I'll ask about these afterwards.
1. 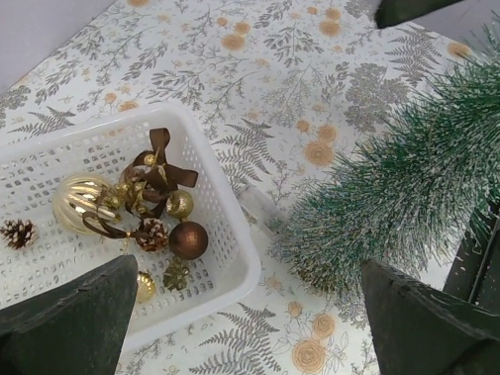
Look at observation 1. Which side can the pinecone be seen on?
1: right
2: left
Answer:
2
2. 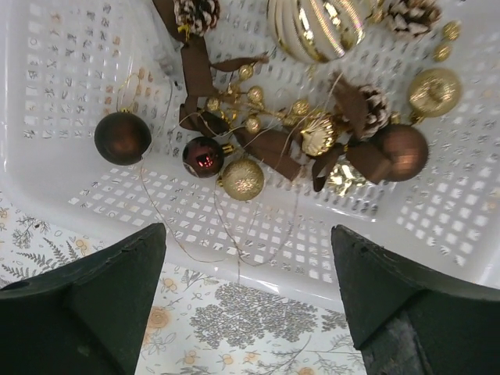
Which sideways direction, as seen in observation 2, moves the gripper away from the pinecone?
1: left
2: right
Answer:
1
